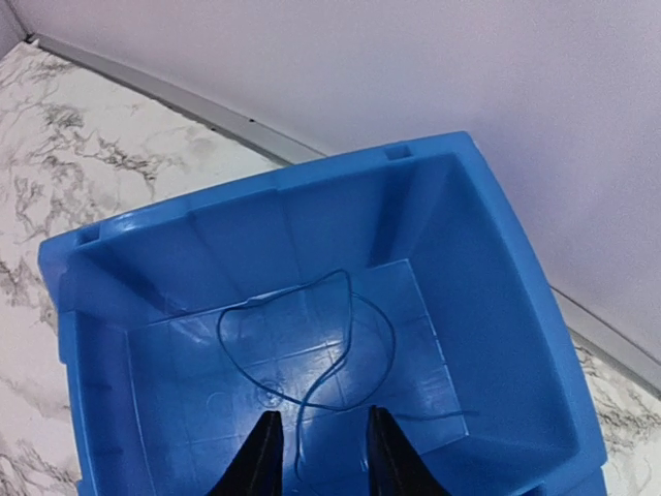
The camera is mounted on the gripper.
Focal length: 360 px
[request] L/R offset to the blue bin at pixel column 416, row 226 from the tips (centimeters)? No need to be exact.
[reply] 5 centimeters to the right.
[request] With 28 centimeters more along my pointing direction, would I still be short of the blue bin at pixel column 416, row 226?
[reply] nope
